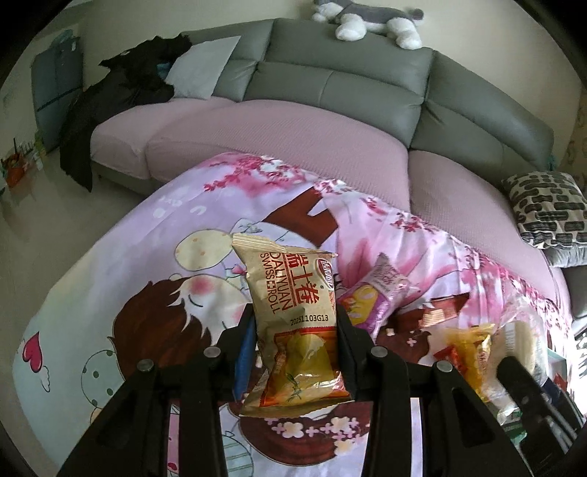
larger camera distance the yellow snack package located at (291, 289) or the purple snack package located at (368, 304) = The purple snack package
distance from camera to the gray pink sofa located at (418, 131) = 715 millimeters
